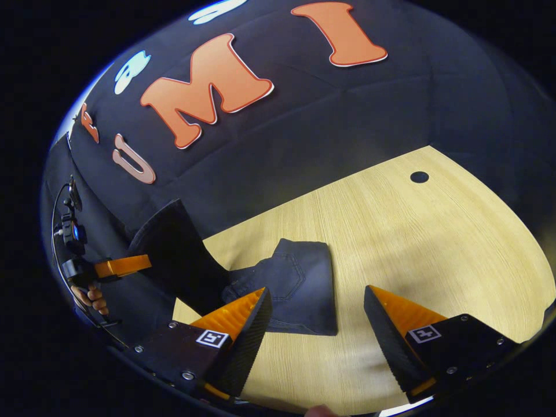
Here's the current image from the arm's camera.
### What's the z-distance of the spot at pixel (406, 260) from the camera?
Maybe 27 cm.

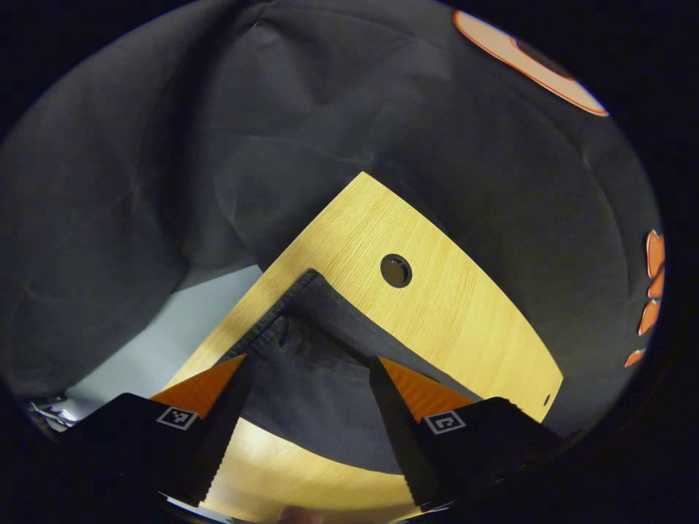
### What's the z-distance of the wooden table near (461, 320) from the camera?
Maybe 34 cm.

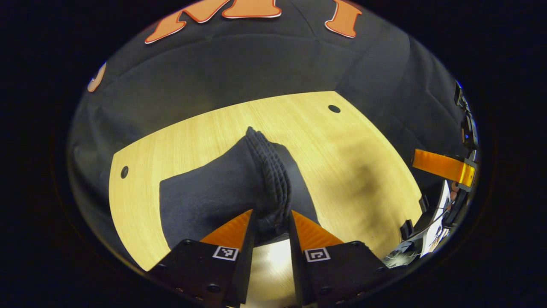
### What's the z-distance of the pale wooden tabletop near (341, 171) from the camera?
Maybe 31 cm.

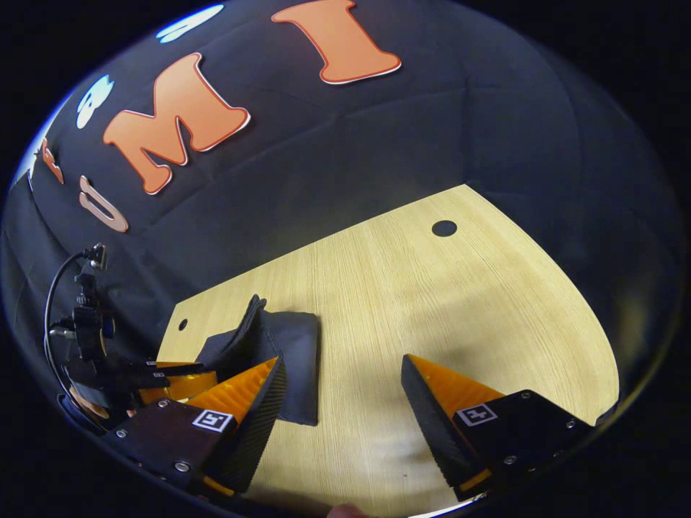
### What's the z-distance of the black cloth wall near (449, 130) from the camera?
Maybe 39 cm.

